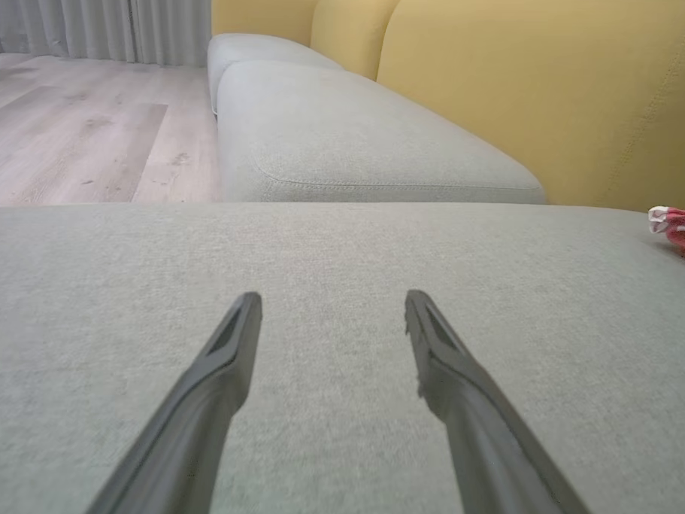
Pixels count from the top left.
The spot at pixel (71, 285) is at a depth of 0.211 metres.
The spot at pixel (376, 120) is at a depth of 0.728 metres.
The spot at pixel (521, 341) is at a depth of 0.224 metres.
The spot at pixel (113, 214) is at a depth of 0.305 metres.
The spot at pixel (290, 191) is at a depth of 0.524 metres.
